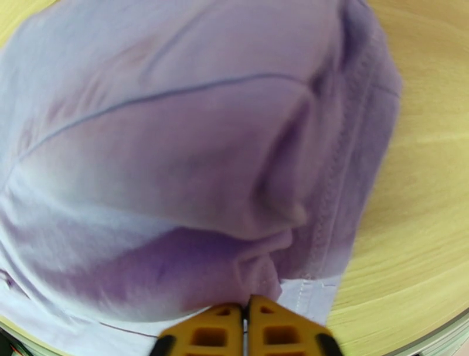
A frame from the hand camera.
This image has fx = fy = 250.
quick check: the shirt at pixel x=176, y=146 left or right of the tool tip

Left

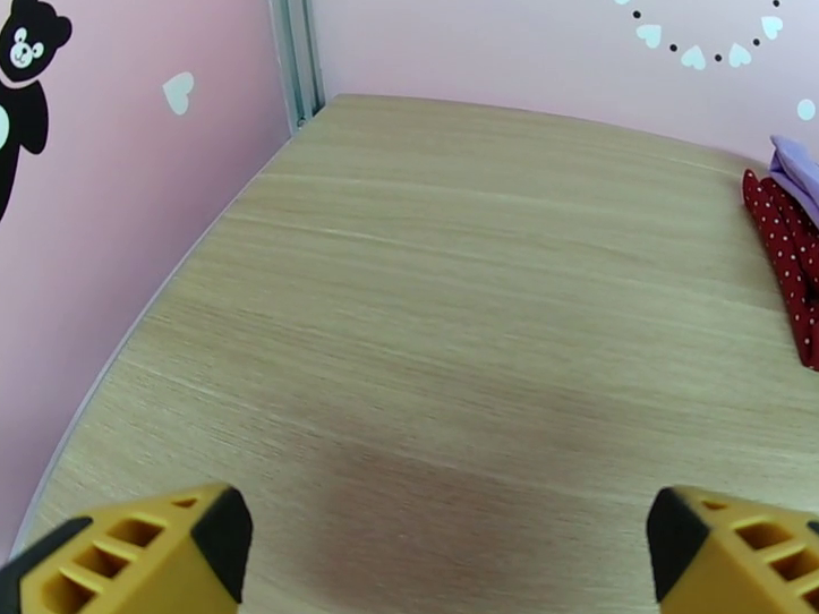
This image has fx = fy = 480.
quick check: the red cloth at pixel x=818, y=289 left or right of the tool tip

Right

